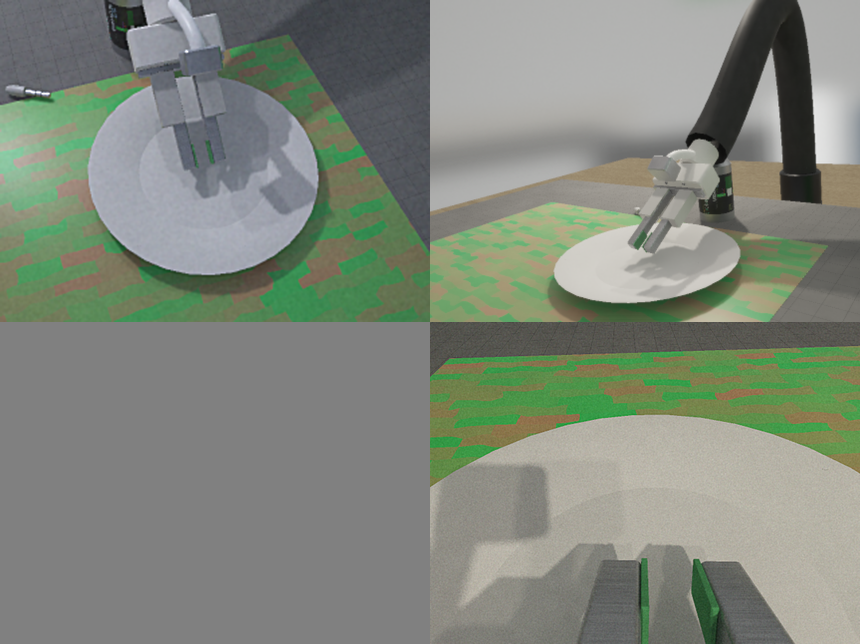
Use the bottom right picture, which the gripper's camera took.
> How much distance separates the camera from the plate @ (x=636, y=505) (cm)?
Somewhere near 14.6 centimetres.
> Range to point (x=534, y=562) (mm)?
Around 123 millimetres.
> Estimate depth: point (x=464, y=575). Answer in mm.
Around 116 millimetres.
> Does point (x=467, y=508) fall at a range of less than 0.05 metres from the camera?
no
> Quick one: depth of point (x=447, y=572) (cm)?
It's about 11.4 centimetres away.
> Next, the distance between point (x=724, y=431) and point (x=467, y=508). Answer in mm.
The distance is about 144 millimetres.
